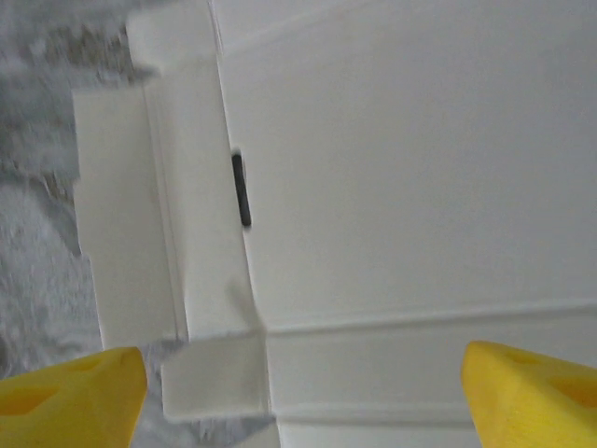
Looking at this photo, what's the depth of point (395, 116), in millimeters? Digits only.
163
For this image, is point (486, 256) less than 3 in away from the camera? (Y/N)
N
